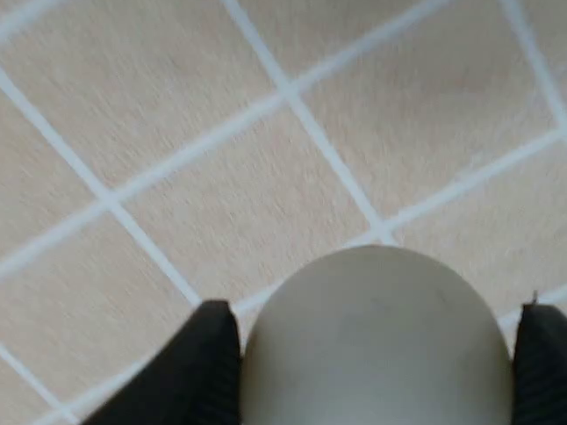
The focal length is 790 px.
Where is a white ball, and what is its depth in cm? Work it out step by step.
Pixel: (377, 392)
Edge pixels: (244, 359), (509, 359)
Span in the image = 509 - 244 = 265 px
Actual span: about 3.5 cm
Distance = focal length * actual span / span in the image = 790 * 3.5 / 265 = 10.4 cm
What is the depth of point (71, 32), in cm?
14.8
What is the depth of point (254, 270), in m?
0.18
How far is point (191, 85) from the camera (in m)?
0.15
